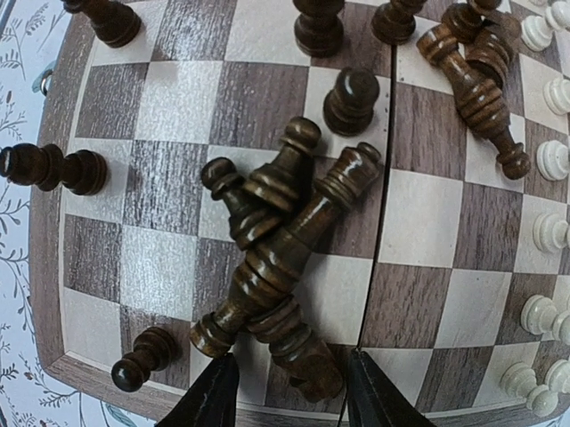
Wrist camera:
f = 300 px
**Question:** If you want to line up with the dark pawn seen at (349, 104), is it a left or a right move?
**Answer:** right

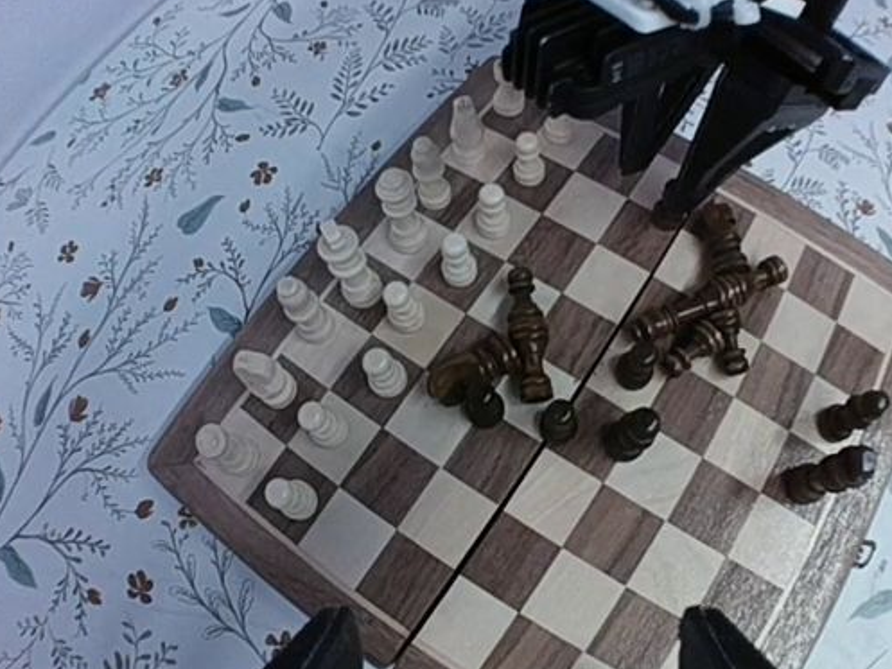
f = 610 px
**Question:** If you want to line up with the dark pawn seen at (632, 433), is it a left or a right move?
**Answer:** right

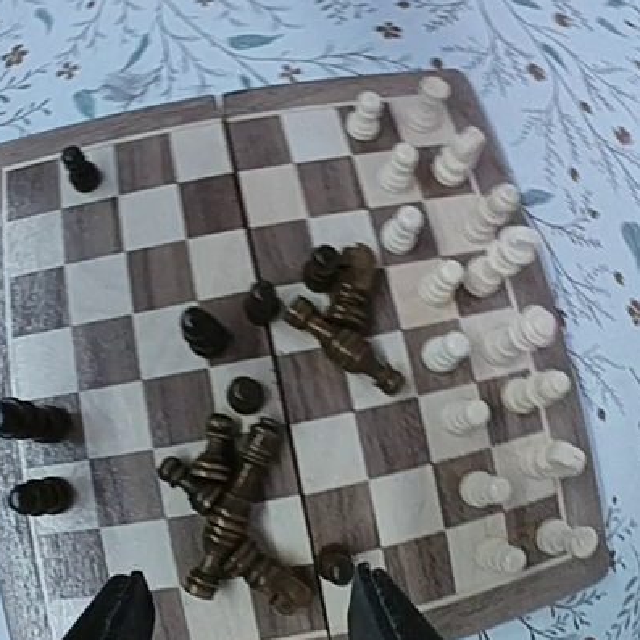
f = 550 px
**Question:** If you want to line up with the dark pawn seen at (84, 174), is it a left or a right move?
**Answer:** left

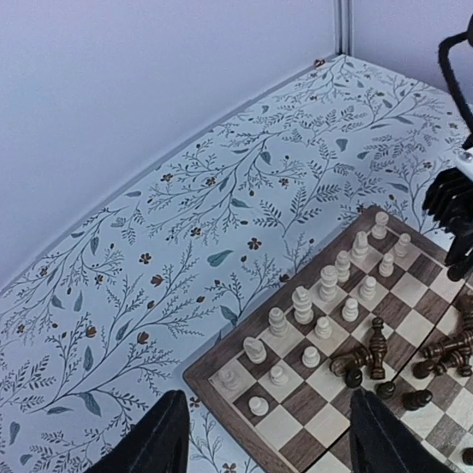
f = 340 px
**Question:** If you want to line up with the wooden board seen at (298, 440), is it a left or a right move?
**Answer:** right

